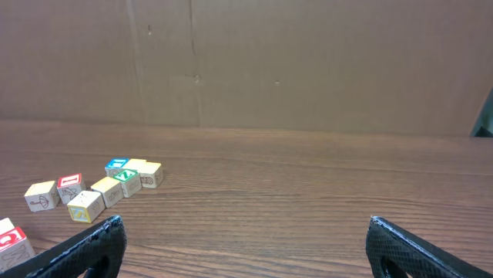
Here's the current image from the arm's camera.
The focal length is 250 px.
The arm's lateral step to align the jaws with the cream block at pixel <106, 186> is 21 cm to the left.
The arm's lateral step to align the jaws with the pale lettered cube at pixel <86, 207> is 21 cm to the left.
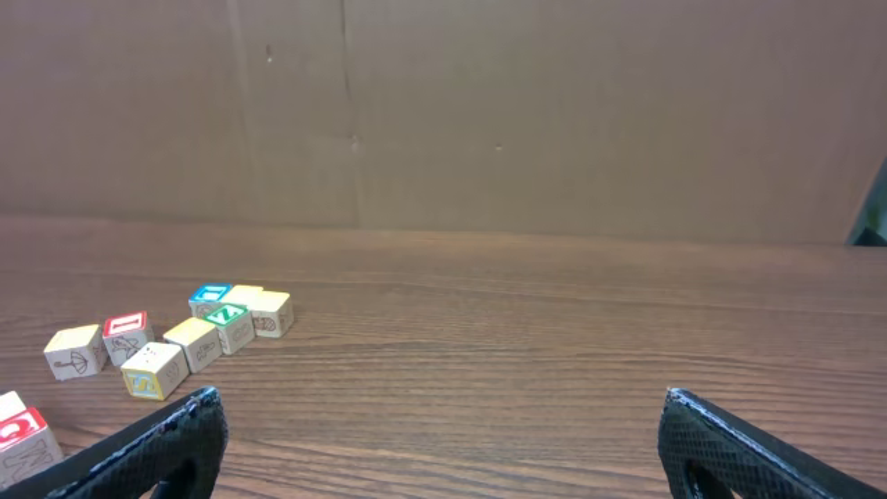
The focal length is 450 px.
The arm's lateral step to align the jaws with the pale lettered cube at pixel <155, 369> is 21 cm to the left.
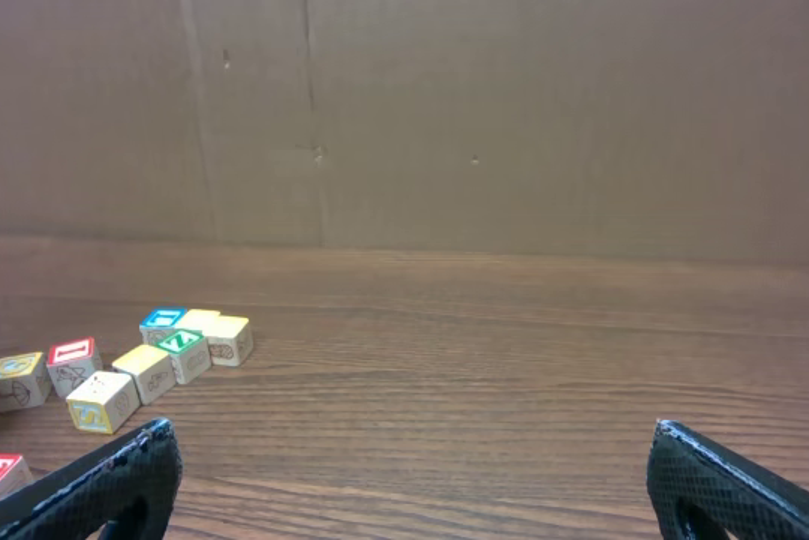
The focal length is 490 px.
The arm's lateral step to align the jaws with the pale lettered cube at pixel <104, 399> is 21 cm to the left.
